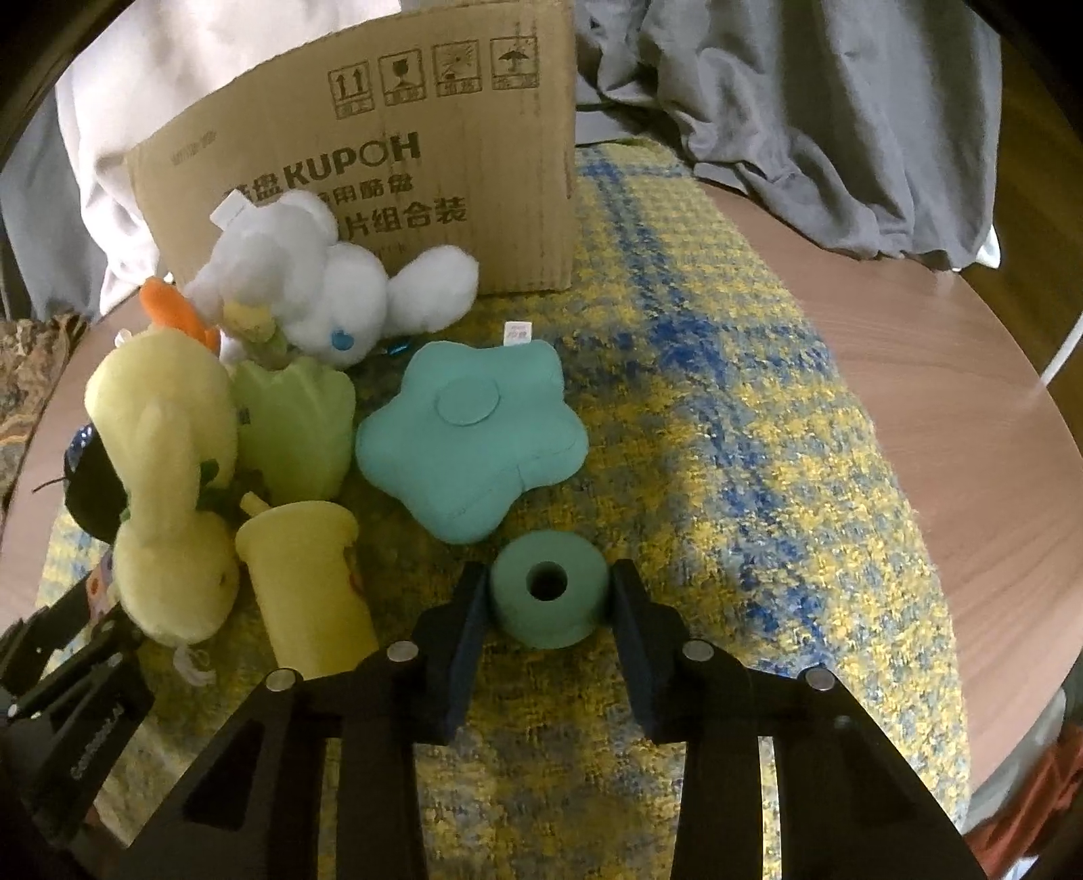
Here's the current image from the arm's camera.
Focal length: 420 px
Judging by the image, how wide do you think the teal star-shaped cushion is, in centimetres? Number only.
7.4
